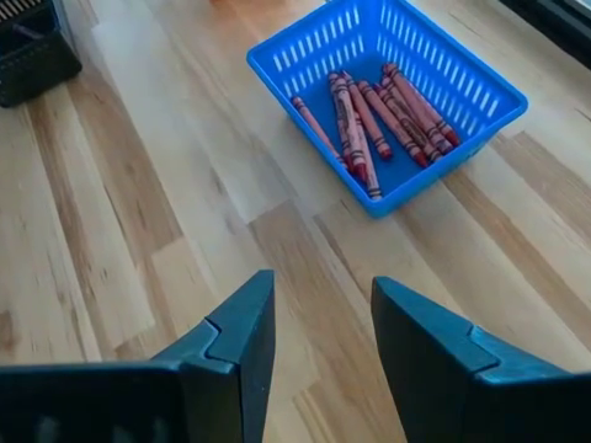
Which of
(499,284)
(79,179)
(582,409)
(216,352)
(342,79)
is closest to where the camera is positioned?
(582,409)

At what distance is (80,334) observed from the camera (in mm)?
285

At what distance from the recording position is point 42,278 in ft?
1.012

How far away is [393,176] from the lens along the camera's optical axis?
28.4cm

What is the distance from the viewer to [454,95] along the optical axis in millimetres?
272

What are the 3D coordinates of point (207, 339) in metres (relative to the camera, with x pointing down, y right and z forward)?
(0.020, -0.015, 0.067)

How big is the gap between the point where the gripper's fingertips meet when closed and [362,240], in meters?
0.168

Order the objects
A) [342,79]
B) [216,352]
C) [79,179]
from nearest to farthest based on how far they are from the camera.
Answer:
[216,352] → [342,79] → [79,179]

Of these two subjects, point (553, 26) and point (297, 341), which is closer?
point (297, 341)

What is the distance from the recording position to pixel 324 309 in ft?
0.853

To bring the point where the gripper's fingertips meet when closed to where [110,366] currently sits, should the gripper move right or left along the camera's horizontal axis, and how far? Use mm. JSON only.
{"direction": "left", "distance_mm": 28}

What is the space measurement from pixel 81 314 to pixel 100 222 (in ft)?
0.240

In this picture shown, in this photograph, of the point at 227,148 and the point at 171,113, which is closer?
the point at 227,148

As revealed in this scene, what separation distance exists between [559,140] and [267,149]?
20.9 cm

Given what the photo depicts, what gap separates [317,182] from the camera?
0.297m

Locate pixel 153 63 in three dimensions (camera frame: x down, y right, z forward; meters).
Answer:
(-0.150, -0.135, 0.379)

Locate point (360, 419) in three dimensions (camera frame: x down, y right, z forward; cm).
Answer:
(11.5, 3.8, 23.2)

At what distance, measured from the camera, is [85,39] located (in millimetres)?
411

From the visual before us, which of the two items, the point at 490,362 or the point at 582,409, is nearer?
the point at 582,409

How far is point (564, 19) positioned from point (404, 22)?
0.408ft

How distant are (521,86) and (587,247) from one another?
12.9 centimetres

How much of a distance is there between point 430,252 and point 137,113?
0.904 feet

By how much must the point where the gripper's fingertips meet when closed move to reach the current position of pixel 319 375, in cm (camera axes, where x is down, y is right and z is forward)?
(7.6, 0.4, 13.6)

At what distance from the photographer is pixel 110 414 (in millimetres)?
36

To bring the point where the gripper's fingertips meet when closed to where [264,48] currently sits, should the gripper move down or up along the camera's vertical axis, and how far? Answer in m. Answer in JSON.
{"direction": "up", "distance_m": 0.141}

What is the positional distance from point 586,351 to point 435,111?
17.8 centimetres

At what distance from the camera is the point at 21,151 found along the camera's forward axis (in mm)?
366
